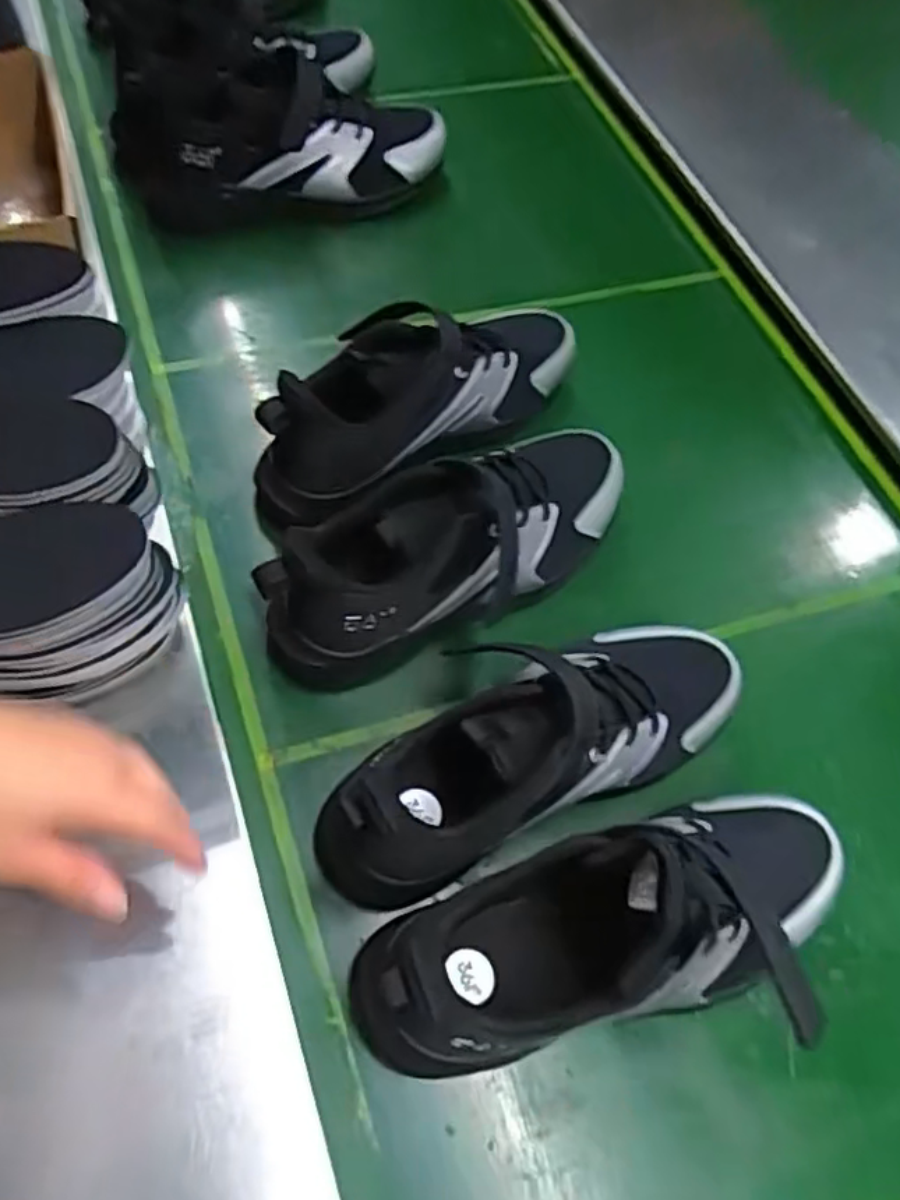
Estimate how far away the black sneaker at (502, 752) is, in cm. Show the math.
Opposite edges: (314, 859), (729, 648)
True size across the view: about 27.1 cm
Apparent size = sqrt((729 - 314)^2 + (859 - 648)^2) = 466 px
Focal length: about 810 px
Depth = focal length * true size / apparent size = 810 * 27.1 / 466 = 47.1 cm
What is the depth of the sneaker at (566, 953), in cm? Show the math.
Opposite edges: (354, 957), (826, 914)
True size across the view: about 24.3 cm
Apparent size = sqrt((826 - 354)^2 + (957 - 914)^2) = 474 px
Depth = focal length * true size / apparent size = 810 * 24.3 / 474 = 41.5 cm
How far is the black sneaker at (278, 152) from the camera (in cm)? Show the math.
Opposite edges: (114, 156), (446, 126)
True size across the view: about 31.3 cm
Apparent size = sqrt((446 - 114)^2 + (156 - 126)^2) = 333 px
Depth = focal length * true size / apparent size = 810 * 31.3 / 333 = 76.1 cm
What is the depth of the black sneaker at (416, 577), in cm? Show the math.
Opposite edges: (266, 636), (621, 458)
True size across the view: about 26.1 cm
Apparent size = sqrt((621 - 266)^2 + (636 - 458)^2) = 397 px
Depth = focal length * true size / apparent size = 810 * 26.1 / 397 = 53.3 cm
